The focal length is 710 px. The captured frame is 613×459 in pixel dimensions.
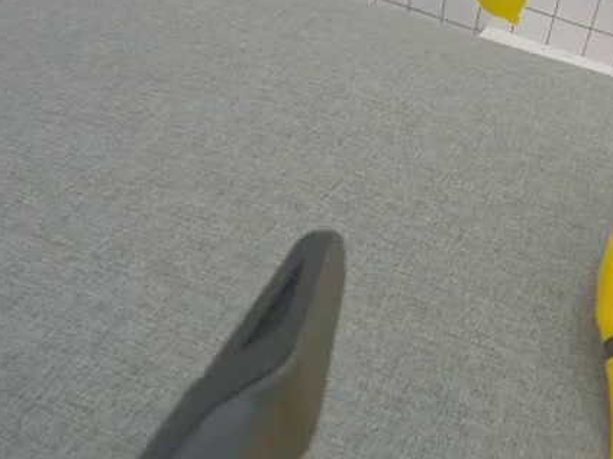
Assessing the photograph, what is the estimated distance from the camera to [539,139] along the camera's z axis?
320 mm

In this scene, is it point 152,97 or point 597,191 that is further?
point 152,97

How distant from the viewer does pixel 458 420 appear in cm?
20.9

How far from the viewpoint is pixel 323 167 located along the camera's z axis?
300mm

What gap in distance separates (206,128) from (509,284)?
0.491 ft

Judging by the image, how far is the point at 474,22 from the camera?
36.21 inches

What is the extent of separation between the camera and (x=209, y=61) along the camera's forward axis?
0.37 metres

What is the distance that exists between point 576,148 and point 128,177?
193 mm

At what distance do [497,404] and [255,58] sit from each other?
0.746ft

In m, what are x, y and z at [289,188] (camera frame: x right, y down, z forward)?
(-0.007, -0.017, 0.290)

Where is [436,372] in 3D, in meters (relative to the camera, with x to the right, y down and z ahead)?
(0.040, 0.045, 0.222)

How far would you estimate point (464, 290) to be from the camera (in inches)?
9.76

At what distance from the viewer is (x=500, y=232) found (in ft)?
0.89

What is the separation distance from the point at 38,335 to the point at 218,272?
56 millimetres

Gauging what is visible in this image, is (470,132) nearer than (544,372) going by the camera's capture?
No

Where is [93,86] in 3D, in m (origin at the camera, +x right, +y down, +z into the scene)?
(-0.095, -0.066, 0.346)

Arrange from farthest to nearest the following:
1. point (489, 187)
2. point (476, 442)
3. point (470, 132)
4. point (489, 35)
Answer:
point (489, 35) → point (470, 132) → point (489, 187) → point (476, 442)

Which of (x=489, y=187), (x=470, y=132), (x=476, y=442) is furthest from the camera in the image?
(x=470, y=132)

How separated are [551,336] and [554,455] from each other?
44 millimetres

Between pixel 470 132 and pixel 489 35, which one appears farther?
pixel 489 35

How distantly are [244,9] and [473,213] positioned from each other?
20.8 centimetres

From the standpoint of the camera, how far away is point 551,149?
0.31 meters

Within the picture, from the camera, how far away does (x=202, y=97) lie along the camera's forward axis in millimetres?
341
